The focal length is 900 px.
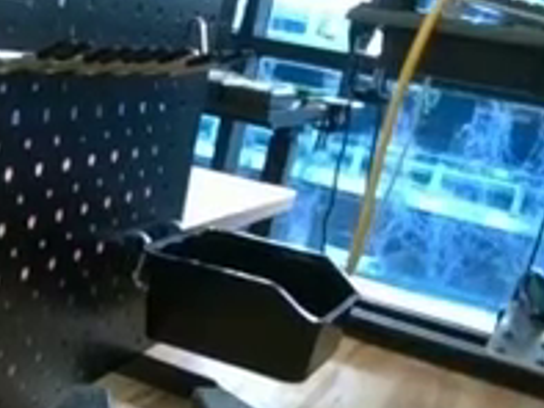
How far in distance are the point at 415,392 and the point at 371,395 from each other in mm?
44

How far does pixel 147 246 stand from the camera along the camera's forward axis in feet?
1.801

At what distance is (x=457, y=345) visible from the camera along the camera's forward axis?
2.555 feet

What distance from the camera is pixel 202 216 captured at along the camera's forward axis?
1131 millimetres

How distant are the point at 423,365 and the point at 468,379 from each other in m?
0.035

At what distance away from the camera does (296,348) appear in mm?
517

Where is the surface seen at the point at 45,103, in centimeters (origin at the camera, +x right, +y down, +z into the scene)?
(-10.6, -4.8, 41.2)

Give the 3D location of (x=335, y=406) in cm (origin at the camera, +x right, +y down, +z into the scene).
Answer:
(4.1, 14.1, 63.6)

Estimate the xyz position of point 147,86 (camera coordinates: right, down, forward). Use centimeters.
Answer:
(-7.1, -6.6, 51.2)

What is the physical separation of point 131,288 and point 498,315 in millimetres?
430

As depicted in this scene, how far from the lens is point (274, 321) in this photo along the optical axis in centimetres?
51.8

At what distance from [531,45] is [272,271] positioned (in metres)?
0.598

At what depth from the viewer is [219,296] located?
526 millimetres

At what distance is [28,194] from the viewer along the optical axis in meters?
0.419

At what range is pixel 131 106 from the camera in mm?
499

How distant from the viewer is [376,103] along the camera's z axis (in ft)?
4.098
